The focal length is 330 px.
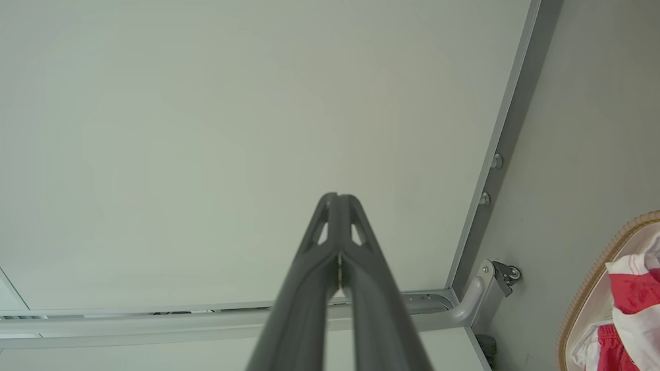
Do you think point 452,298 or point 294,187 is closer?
point 294,187

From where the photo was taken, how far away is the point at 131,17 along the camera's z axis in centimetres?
52.5

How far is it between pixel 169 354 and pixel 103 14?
72.8cm

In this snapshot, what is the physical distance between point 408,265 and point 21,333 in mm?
999

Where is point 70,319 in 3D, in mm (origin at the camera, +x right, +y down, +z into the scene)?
(-675, 350, 820)

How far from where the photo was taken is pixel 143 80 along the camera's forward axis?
579mm

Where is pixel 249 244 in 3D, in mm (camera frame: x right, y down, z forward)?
(-200, 145, 804)

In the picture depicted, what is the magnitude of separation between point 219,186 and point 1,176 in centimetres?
44.9

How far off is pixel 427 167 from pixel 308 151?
0.271m

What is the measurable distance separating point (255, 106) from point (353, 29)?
0.231 metres

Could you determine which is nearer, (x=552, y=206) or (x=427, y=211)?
(x=552, y=206)

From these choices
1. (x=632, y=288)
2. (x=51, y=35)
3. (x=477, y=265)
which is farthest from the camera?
(x=477, y=265)

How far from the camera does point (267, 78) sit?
0.596 meters

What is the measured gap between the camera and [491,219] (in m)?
0.845

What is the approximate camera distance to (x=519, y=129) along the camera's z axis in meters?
0.724

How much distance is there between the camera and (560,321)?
0.623 meters

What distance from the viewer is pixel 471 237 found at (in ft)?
3.089

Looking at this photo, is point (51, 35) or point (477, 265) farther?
point (477, 265)

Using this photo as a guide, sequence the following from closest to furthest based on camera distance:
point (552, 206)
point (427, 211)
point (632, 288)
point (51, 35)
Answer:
point (632, 288)
point (51, 35)
point (552, 206)
point (427, 211)

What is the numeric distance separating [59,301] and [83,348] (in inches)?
7.48

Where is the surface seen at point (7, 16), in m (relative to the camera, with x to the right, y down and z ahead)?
(-0.546, -0.286, 0.505)

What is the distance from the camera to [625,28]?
467 mm

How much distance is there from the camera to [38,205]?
0.690m
